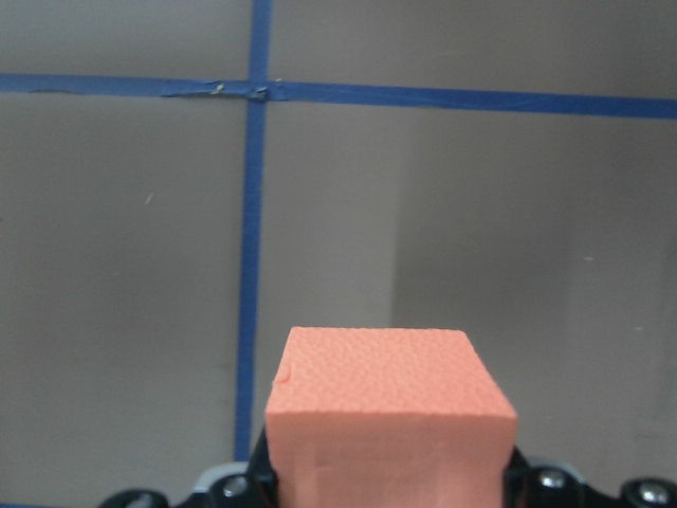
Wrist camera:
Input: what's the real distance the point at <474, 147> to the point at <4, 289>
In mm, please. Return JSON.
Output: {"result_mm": 261}
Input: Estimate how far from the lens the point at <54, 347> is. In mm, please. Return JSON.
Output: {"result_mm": 263}
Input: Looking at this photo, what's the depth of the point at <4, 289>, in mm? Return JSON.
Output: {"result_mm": 263}
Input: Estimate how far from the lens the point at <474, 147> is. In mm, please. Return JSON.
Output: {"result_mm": 250}
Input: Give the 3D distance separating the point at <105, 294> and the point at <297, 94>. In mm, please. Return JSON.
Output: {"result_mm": 147}
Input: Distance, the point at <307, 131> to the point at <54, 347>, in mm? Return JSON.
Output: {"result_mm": 179}
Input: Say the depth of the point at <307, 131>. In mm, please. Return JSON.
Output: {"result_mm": 252}
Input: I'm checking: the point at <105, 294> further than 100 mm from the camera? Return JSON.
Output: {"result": true}
